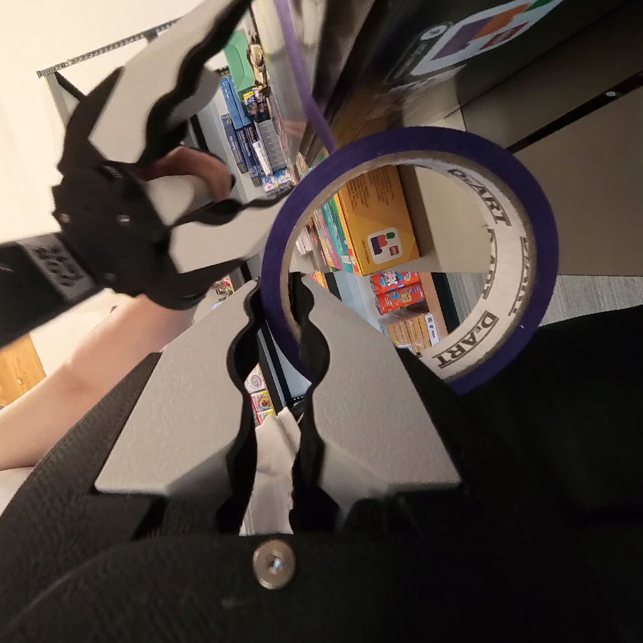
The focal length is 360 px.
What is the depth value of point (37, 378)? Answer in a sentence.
Point (37, 378) appears at a camera distance of 101.5 inches.
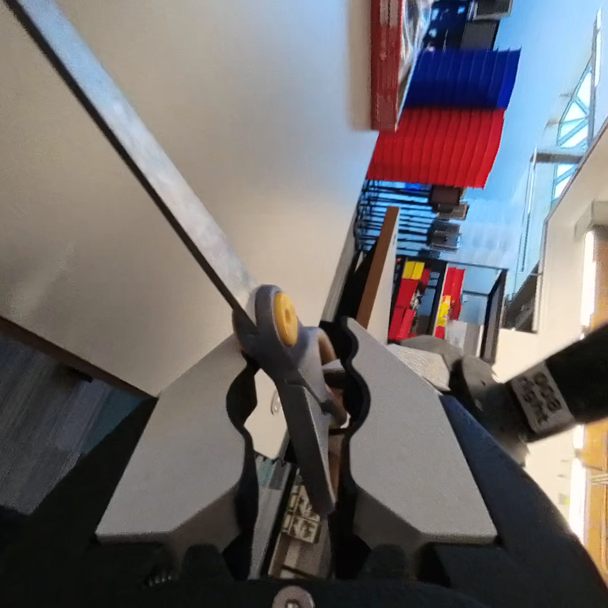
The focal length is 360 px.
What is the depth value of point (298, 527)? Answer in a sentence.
Point (298, 527) appears at a camera distance of 131.3 inches.
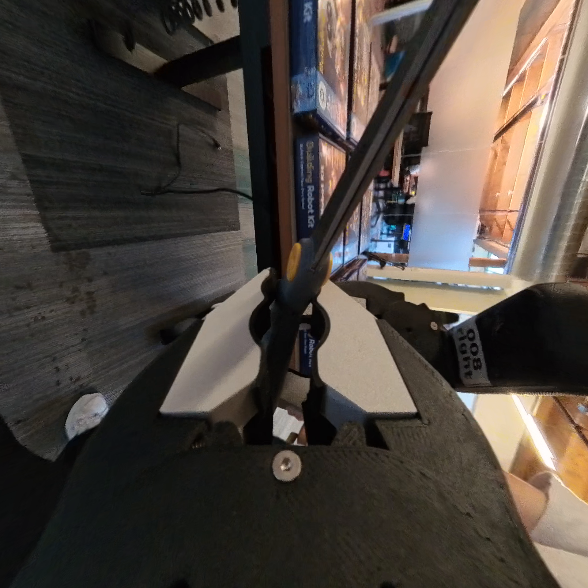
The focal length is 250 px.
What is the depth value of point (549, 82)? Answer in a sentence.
Point (549, 82) appears at a camera distance of 141.8 inches.
